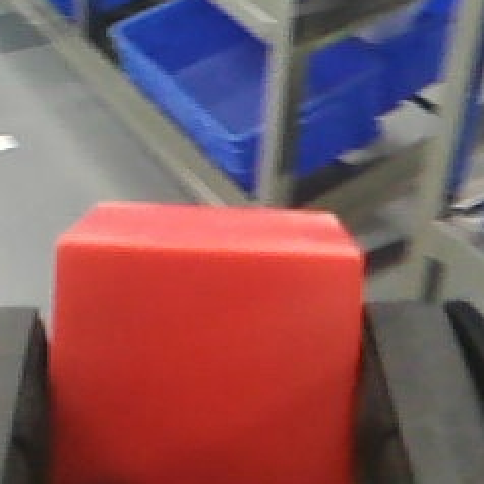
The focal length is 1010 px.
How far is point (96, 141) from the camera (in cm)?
197.3
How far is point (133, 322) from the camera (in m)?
0.108
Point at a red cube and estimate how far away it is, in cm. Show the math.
Pixel: (206, 326)
Endpoints: (50, 372), (355, 387)
Apparent size = √((355 − 50)² + (387 − 372)²) = 305 px
Actual size ≈ 3.3 cm
Distance = focal length × actual size ÷ apparent size = 1010 × 3.3 ÷ 305 = 10.9 cm
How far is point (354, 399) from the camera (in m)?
0.111
